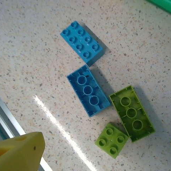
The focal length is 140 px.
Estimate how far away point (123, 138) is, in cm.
16.7
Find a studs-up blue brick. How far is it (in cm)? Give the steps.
Position in the image: (82, 42)
Endpoints: (68, 26), (97, 59)
Span in the image = √((97 − 68)² + (59 − 26)²) = 44 px
True span ≈ 6.6 cm
Depth = focal length × true span ÷ span in the image = 140 × 6.6 ÷ 44 = 21.0 cm
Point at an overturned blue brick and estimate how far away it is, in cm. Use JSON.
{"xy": [88, 90], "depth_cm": 19.0}
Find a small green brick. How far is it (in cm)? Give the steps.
Position in the image: (111, 140)
Endpoints: (101, 132), (122, 148)
Span in the image = √((122 − 101)² + (148 − 132)²) = 26 px
True span ≈ 3.2 cm
Depth = focal length × true span ÷ span in the image = 140 × 3.2 ÷ 26 = 17.2 cm
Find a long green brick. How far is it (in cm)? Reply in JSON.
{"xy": [132, 113], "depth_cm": 17.8}
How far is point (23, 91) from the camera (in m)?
0.218
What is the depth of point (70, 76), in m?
0.191
